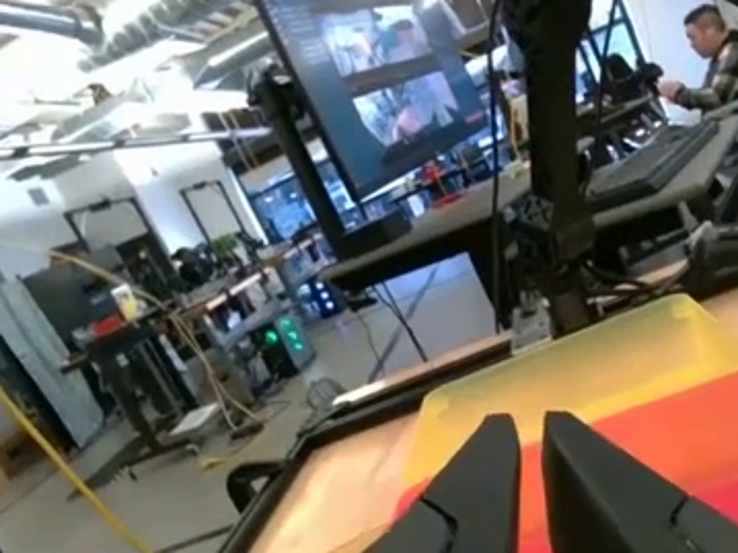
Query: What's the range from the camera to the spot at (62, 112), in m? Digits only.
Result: 5.18
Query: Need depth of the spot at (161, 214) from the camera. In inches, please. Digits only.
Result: 216
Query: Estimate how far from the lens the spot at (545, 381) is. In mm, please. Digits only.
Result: 575
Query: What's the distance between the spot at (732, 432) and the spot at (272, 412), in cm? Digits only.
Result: 407
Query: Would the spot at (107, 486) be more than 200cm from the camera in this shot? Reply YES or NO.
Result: YES
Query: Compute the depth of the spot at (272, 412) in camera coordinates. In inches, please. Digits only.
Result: 169
